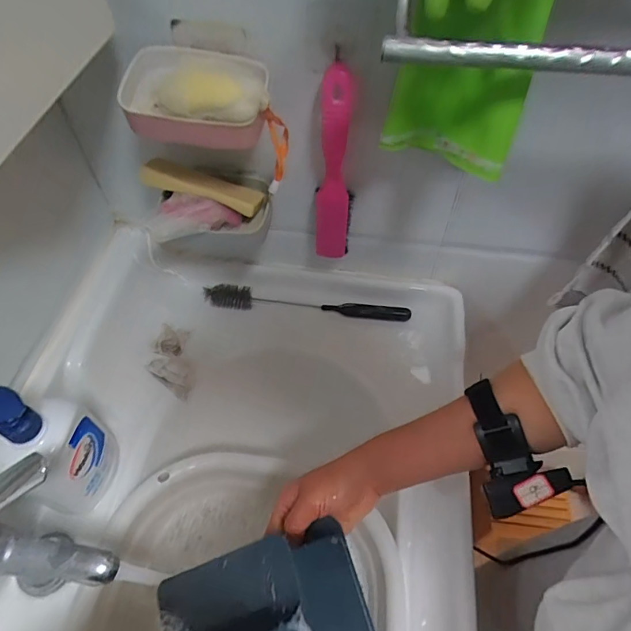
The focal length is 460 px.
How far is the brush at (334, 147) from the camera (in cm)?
51.0
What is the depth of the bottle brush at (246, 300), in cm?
64.9
